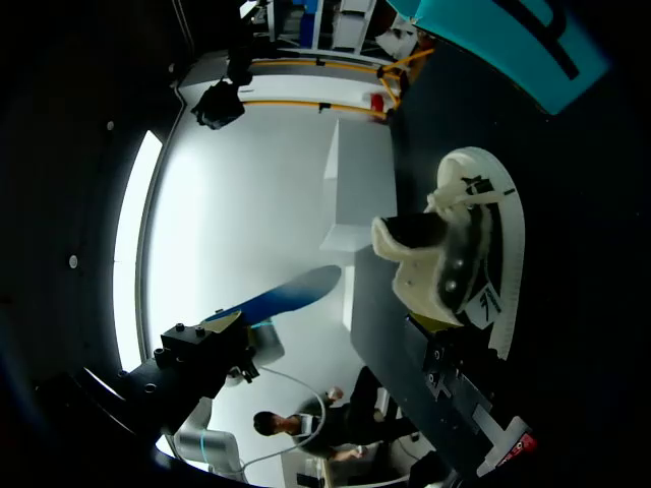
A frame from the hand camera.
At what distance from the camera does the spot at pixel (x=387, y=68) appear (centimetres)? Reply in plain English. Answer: The distance between the lens and the spot at pixel (x=387, y=68) is 143.2cm.
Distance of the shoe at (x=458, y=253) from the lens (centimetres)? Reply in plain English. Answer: The distance from the camera to the shoe at (x=458, y=253) is 14.7cm.
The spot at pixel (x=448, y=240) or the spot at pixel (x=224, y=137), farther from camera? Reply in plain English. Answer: Between the spot at pixel (x=448, y=240) and the spot at pixel (x=224, y=137), the one lying at greater depth is the spot at pixel (x=224, y=137).
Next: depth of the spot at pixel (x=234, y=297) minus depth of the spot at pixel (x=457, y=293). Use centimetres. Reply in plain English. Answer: The distance from the camera to the spot at pixel (x=234, y=297) exceeds that to the spot at pixel (x=457, y=293) by 144.5cm.
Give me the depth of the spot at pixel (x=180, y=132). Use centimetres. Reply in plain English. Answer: The spot at pixel (x=180, y=132) has a depth from the camera of 176.5cm.
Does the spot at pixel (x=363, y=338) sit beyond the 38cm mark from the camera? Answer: yes
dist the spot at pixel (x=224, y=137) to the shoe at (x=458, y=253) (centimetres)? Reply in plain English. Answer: A string stretched from the spot at pixel (x=224, y=137) to the shoe at (x=458, y=253) would measure 223.7cm.
